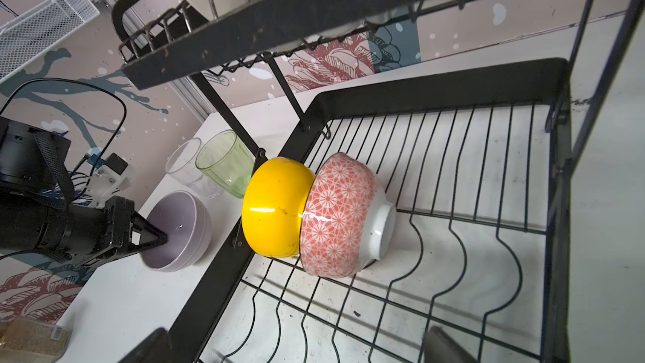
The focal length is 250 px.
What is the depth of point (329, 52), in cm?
53.6
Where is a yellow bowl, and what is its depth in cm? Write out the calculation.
Position in the image: (280, 186)
Opposite edges: (265, 255), (285, 158)
Span in the image = √((285 - 265)² + (255 - 158)²) = 99 px
Real span ≈ 10.0 cm
Depth = focal length × real span / span in the image = 250 × 10.0 / 99 = 25.3 cm
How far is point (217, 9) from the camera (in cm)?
12.2
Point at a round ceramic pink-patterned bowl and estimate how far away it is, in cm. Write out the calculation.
Position in the image: (350, 215)
Opposite edges: (334, 277), (362, 164)
Span in the image = √((362 - 334)² + (277 - 164)²) = 116 px
Real span ≈ 9.6 cm
Depth = focal length × real span / span in the image = 250 × 9.6 / 116 = 20.7 cm
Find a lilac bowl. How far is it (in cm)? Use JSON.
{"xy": [179, 215], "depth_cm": 43.2}
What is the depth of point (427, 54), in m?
0.463
